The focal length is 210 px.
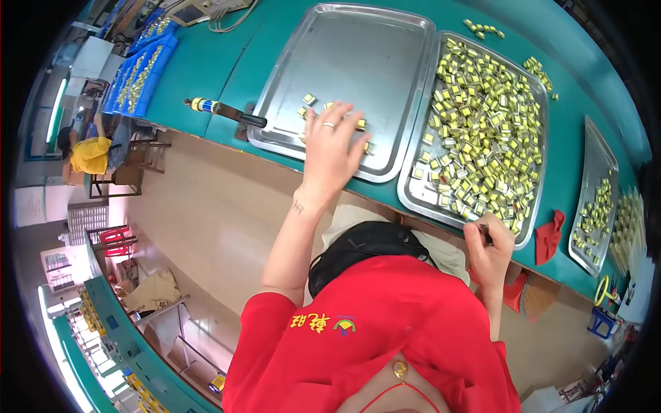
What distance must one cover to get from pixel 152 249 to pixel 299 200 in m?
2.303

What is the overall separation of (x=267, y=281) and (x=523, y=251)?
1.623 ft

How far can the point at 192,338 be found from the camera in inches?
52.89

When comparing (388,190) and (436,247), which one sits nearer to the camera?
(388,190)

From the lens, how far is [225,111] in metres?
0.278

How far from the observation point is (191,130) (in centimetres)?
41.8

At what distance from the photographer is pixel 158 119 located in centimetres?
46.0

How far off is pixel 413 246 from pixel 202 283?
5.347 ft

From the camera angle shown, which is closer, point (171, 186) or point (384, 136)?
point (384, 136)

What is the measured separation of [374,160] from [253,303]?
1.020 ft

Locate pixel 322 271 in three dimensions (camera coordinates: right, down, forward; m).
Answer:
(-0.032, 0.137, 0.454)

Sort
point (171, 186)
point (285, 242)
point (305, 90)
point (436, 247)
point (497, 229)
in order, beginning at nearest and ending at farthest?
point (497, 229) < point (285, 242) < point (305, 90) < point (436, 247) < point (171, 186)

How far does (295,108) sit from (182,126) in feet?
1.133

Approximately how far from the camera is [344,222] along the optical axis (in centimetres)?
50.8

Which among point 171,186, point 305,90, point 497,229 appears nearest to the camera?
point 497,229

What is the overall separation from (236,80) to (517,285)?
126.4 centimetres

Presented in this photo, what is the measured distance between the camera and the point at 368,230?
0.464 metres

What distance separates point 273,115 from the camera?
36.8cm

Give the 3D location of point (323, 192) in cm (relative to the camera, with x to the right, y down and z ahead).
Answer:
(-2.0, -2.4, 28.7)

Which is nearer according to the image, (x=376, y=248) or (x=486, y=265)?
(x=486, y=265)

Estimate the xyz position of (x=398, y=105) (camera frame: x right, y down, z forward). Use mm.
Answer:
(107, -184, 327)

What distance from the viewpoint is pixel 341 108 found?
0.944 feet

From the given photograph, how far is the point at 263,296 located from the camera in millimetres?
296
